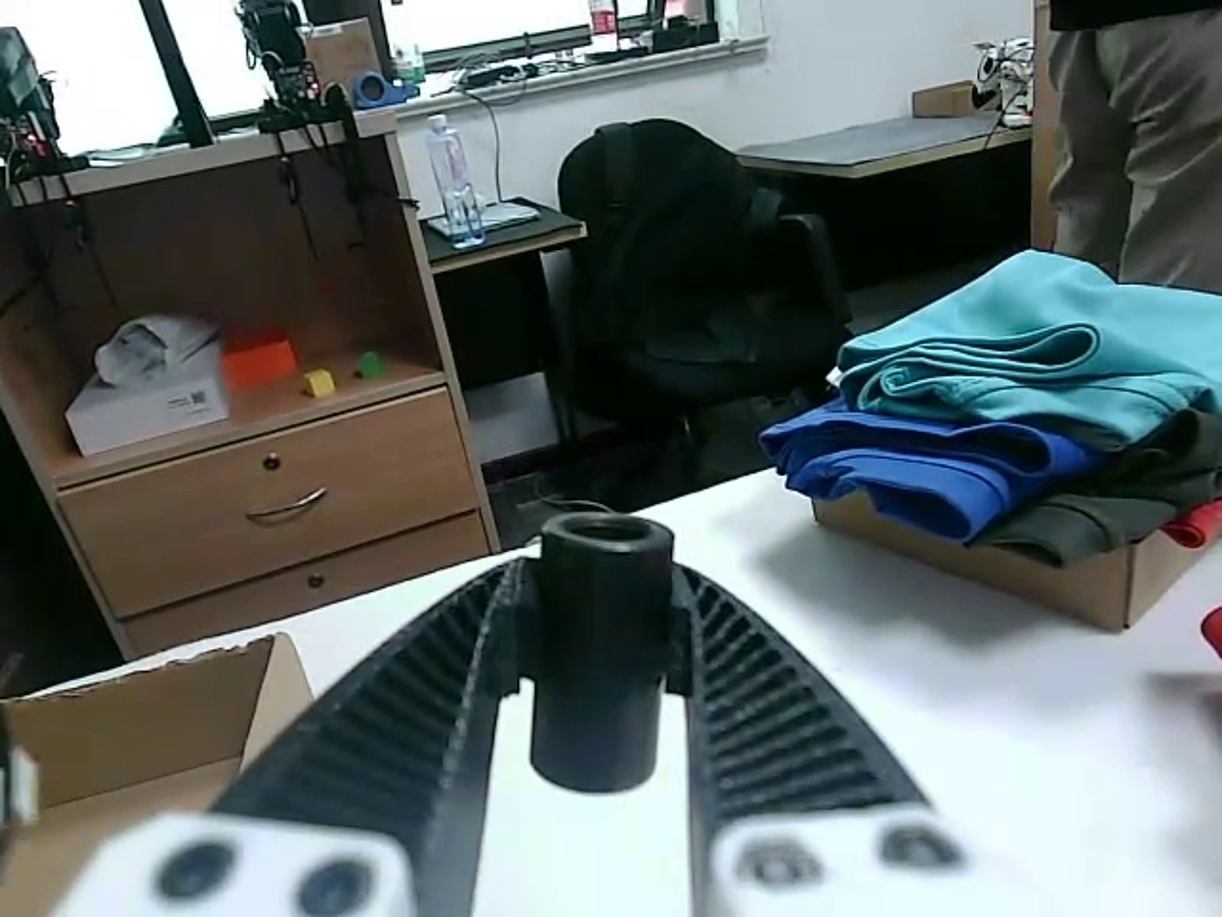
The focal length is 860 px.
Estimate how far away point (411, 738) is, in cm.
9.3
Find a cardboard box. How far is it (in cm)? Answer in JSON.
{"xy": [107, 419], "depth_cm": 93.5}
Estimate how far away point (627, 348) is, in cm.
141.3
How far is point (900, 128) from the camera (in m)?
1.604
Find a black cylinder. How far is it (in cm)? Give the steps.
Position in the image: (604, 572)
Endpoints: (539, 651), (667, 656)
Size in the image = sqrt((667 - 539)^2 + (656 - 651)^2) = 128 px
Real size ≈ 1.9 cm
Distance = focal length * real size / size in the image = 860 * 1.9 / 128 = 12.8 cm
